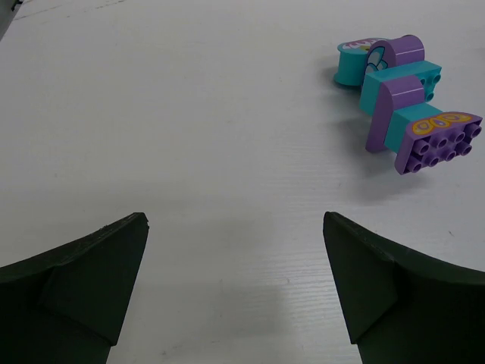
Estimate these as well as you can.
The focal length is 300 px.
Operator: To slide the purple lego near x=442, y=136 toward the centre of the photo, which side of it should you push on, right or left?
Robot: Right.
Operator: Where should a highlight box go to cover the teal lego brick near x=414, y=113, left or right?
Robot: Right.
